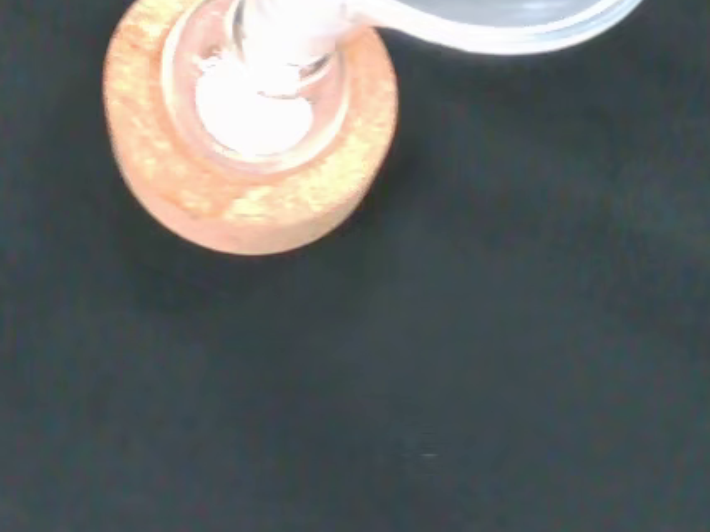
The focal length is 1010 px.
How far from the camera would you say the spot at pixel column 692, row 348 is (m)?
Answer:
0.310 meters
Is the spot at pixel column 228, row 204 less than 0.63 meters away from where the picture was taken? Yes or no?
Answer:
Yes
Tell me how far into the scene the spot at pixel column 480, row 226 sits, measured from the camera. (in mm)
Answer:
308 millimeters
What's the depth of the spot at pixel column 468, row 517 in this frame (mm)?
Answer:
286 millimeters
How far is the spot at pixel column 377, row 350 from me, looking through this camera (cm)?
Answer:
29.3 centimeters
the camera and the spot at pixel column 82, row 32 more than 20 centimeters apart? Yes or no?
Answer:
Yes
